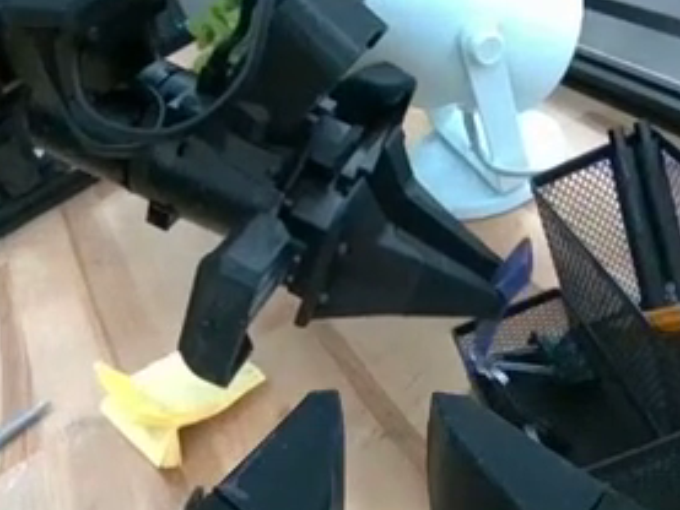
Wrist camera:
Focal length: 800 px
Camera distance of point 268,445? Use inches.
~3 inches

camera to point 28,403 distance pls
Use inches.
~19 inches

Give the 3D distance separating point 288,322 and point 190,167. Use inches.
~7 inches

